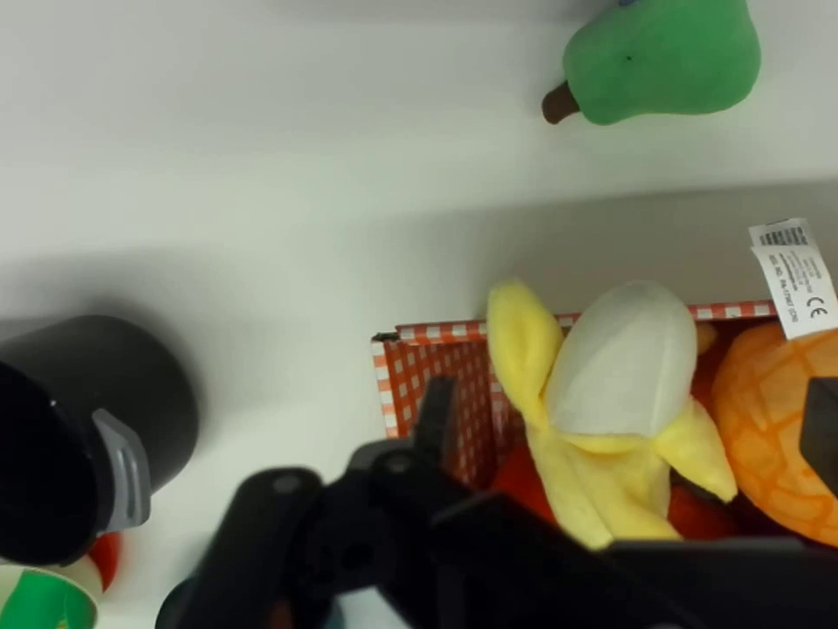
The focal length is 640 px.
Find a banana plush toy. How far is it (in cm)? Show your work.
Location: (595, 385)
Edges: (527, 426), (689, 385)
Apparent span = √((689 − 527)² + (426 − 385)²) = 167 px
Real span ≈ 5.8 cm
Distance = focal length × real span / apparent span = 640 × 5.8 / 167 = 22.2 cm
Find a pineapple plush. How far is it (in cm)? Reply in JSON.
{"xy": [770, 363], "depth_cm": 23.8}
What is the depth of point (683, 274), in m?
0.345
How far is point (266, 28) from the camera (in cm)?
33.7
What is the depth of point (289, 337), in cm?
37.6
